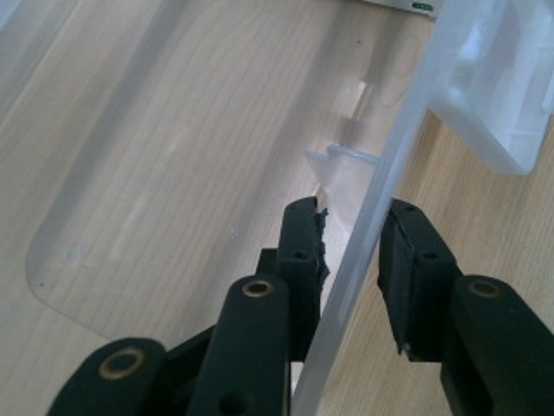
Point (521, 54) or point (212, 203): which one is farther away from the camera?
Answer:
point (212, 203)
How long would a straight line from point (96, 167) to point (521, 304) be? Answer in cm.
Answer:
22.0 cm
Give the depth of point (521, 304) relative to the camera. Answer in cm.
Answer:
6.2 cm
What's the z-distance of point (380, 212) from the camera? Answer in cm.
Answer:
7.7 cm
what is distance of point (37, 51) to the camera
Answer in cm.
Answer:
25.8 cm
